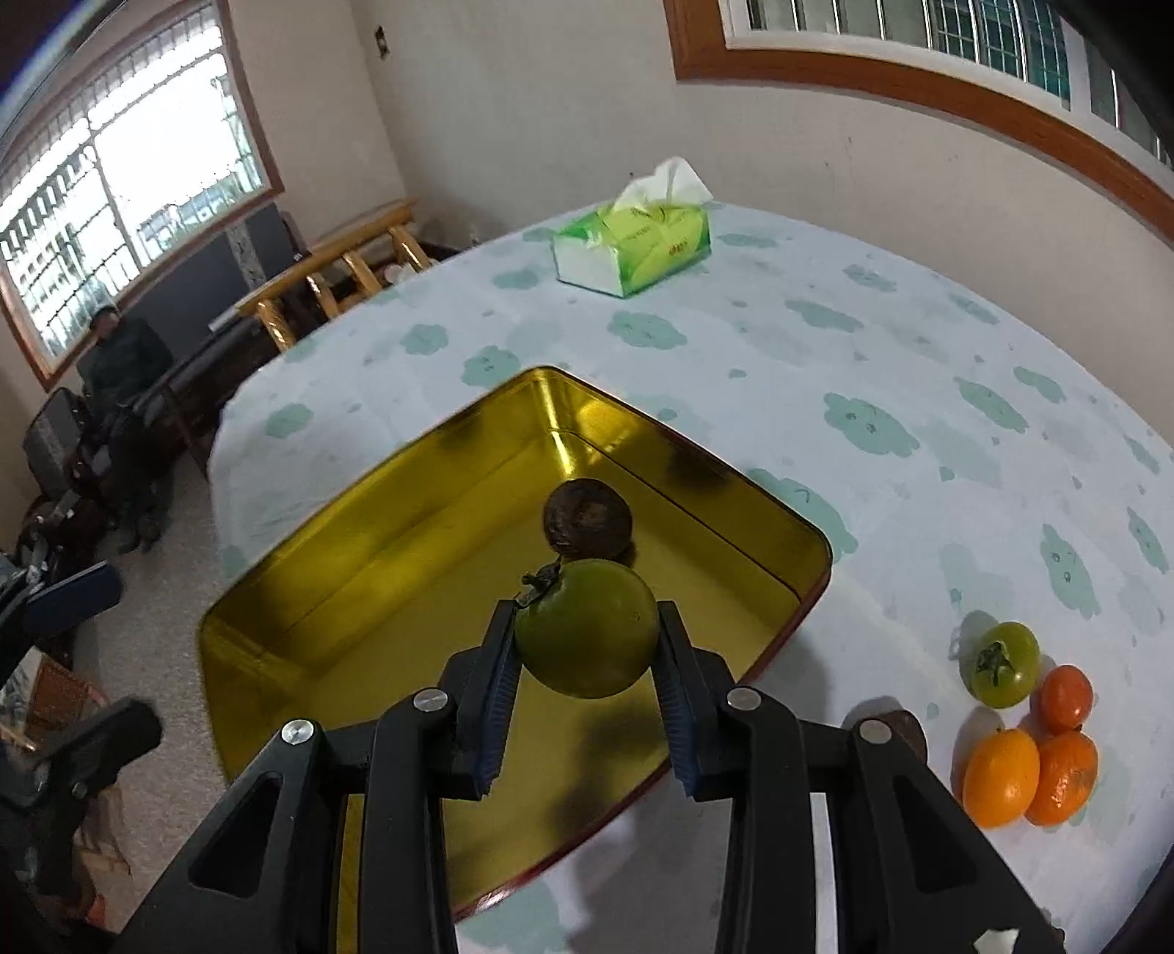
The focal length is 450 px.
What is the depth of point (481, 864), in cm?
12.8
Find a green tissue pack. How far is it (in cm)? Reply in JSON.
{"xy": [654, 230], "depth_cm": 35.0}
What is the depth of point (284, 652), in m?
0.20
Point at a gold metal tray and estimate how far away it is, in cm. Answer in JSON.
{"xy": [352, 617], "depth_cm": 20.7}
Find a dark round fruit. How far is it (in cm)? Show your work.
Location: (585, 514)
Opposite edges: (542, 519), (632, 517)
Size in pixels = sqrt((632 - 542)^2 + (519 - 517)^2) = 90 px
True size: about 3.9 cm
Distance from the camera = focal length * true size / size in pixels = 450 * 3.9 / 90 = 19.5 cm
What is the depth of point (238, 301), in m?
1.68
